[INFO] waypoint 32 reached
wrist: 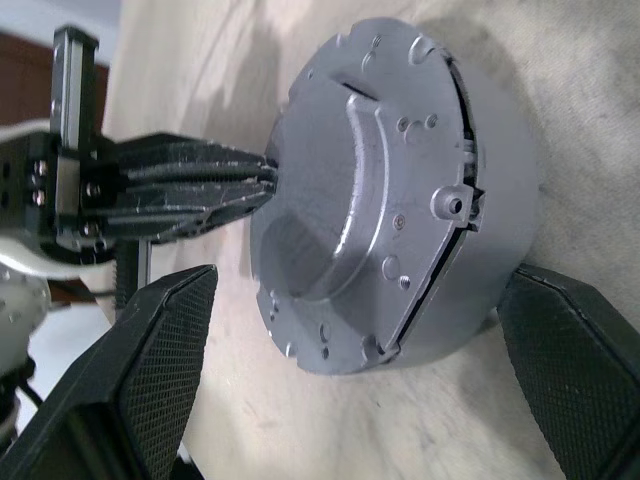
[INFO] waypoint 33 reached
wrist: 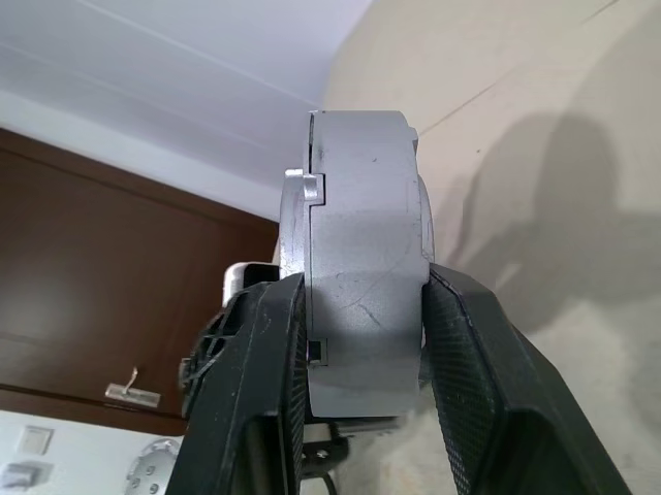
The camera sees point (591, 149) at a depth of 17 centimetres.
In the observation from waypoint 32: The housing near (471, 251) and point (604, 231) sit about 3 centimetres from each other.
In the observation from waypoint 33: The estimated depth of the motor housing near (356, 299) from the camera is 9 centimetres.
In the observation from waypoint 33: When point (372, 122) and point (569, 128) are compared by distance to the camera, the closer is point (372, 122).
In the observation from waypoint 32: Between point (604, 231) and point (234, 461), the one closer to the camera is point (604, 231).
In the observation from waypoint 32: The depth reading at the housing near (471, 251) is 8 centimetres.
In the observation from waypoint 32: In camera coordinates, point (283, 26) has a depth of 19 centimetres.
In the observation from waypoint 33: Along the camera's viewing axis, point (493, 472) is 6 centimetres out.
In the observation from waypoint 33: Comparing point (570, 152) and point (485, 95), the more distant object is point (485, 95).
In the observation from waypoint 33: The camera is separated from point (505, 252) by 20 centimetres.
